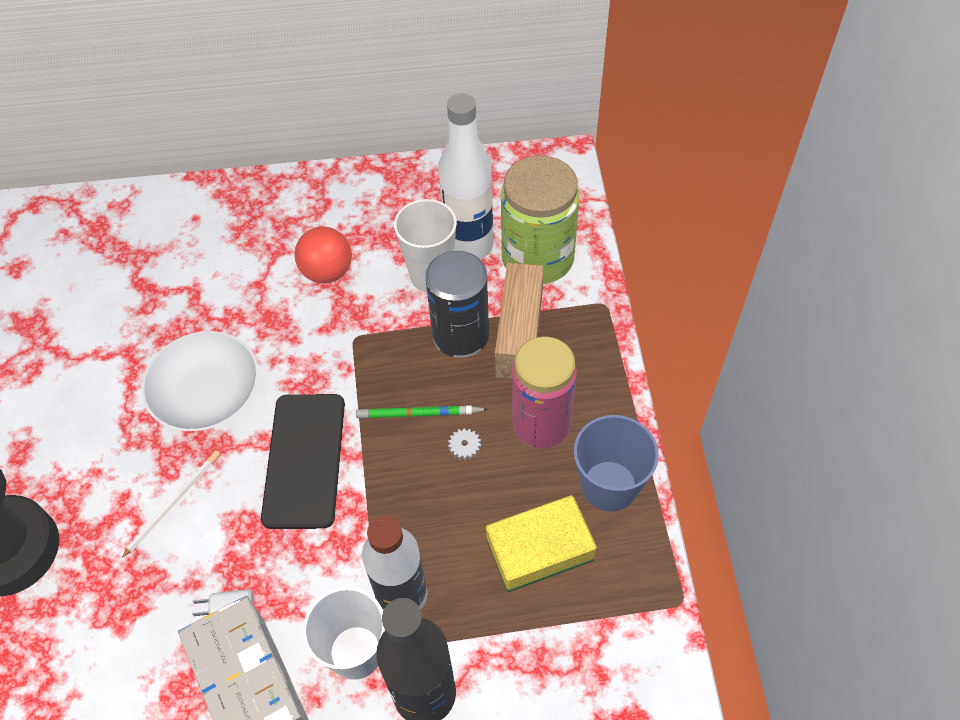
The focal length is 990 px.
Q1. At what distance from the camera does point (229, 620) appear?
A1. 90.0 cm

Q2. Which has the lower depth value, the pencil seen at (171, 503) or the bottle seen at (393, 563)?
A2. the bottle

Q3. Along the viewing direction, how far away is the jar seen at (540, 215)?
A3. 108.2 cm

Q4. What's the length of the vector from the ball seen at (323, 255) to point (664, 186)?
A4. 154.7 cm

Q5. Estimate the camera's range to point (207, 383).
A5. 112.4 cm

